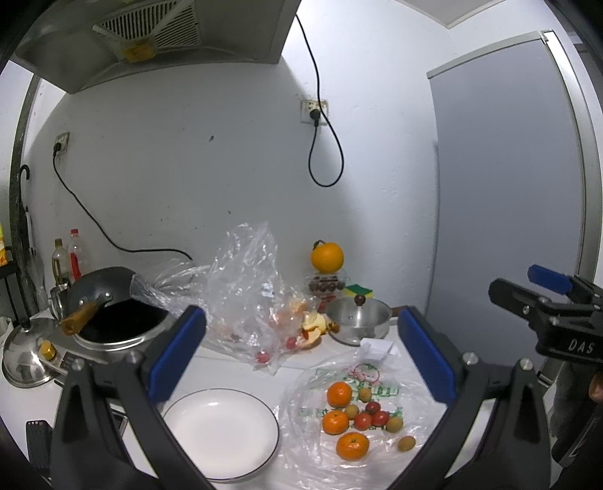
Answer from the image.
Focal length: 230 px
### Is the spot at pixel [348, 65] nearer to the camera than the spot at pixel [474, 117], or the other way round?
spot at pixel [474, 117]

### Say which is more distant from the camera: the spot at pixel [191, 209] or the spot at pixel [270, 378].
spot at pixel [191, 209]

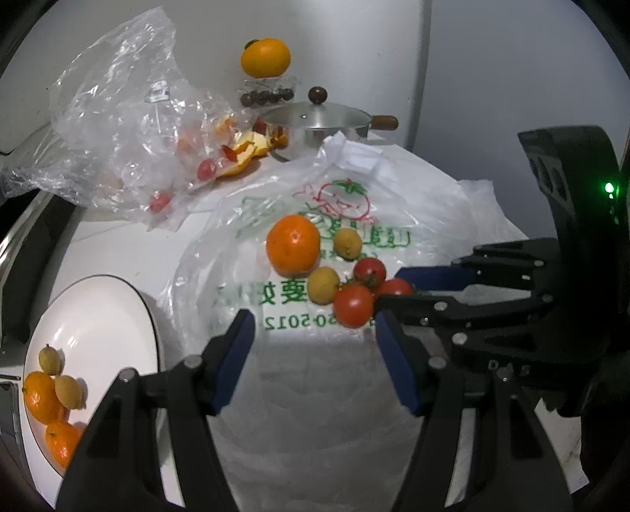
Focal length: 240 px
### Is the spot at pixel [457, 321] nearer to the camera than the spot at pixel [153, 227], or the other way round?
spot at pixel [457, 321]

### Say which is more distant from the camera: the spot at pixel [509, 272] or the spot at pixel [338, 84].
spot at pixel [338, 84]

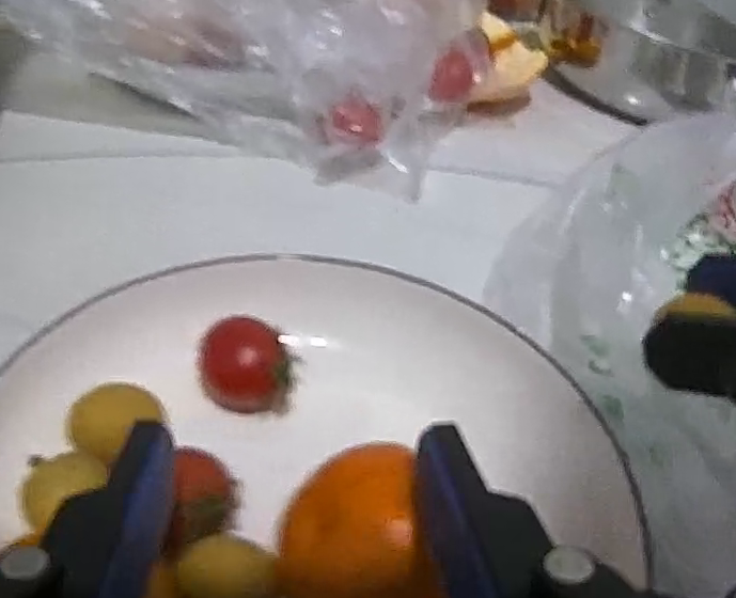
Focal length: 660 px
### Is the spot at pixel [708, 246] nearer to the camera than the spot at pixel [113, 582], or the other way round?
spot at pixel [113, 582]

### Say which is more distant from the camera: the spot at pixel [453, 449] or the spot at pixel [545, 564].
spot at pixel [453, 449]

